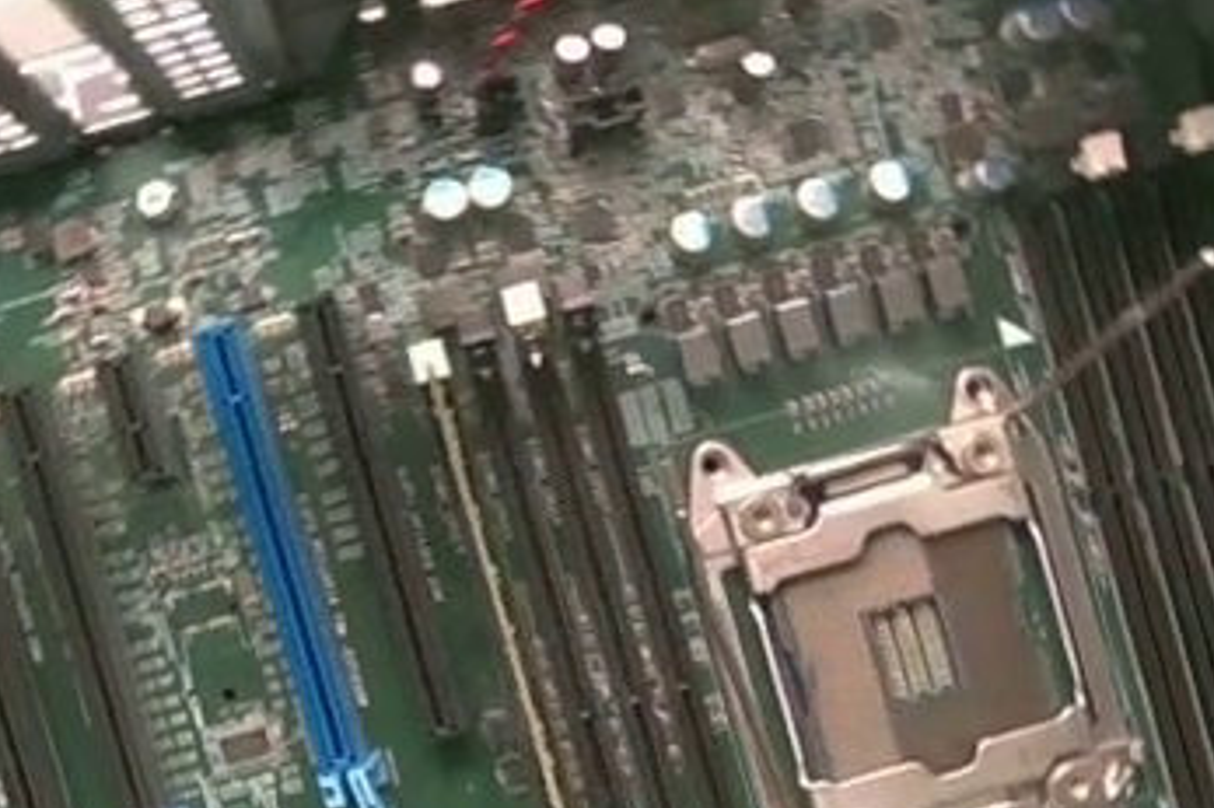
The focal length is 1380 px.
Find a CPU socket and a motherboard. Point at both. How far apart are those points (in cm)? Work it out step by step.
CPU socket: pixel (904, 617), depth ≈ 27.8 cm
Motherboard: pixel (662, 466), depth ≈ 27.9 cm
Gap in the image plane ≈ 5.7 cm
Depth gap = 27.9 − 27.8 = 0.1 cm
Total distance = √(gap in the image plane² + depth gap²) = √(5.7² + 0.1²) = 5.7 cm
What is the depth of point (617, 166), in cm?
27.8
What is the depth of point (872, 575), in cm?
27.7
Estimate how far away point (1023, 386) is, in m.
0.280
